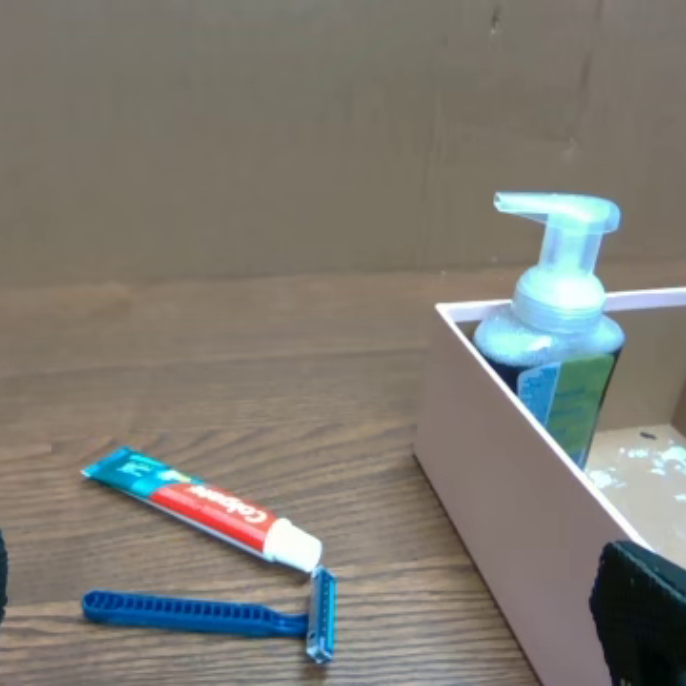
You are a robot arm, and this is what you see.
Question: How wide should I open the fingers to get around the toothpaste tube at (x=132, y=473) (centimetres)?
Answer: Somewhere near 2.3 cm.

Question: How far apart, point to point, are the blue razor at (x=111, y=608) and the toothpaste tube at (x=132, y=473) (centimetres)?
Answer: That's roughly 8.7 cm.

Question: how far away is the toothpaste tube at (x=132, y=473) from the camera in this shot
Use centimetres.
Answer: About 34.7 cm.

